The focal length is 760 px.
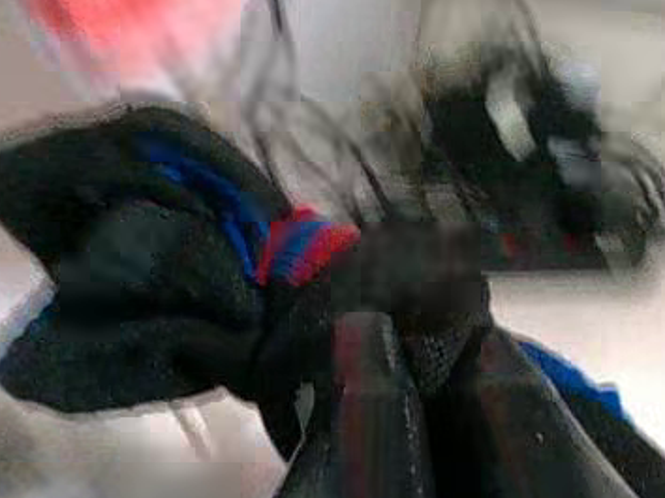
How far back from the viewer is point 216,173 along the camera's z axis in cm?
14.4

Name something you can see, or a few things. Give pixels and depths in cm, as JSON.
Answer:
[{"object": "black sock", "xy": [136, 301], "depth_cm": 13.0}]

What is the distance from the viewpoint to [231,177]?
5.70 inches

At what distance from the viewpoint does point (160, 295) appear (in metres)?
0.13

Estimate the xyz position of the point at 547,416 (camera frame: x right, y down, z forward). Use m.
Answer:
(0.020, 0.015, 0.068)

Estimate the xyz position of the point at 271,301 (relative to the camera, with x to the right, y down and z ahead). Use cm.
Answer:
(-1.0, 0.9, 12.9)

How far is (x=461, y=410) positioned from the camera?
73 millimetres

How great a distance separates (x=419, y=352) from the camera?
0.09m

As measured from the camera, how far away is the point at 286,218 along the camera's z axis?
14.0cm

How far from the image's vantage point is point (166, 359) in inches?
5.00

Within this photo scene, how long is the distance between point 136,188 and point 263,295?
0.03 meters

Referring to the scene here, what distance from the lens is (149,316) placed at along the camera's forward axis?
0.426 feet
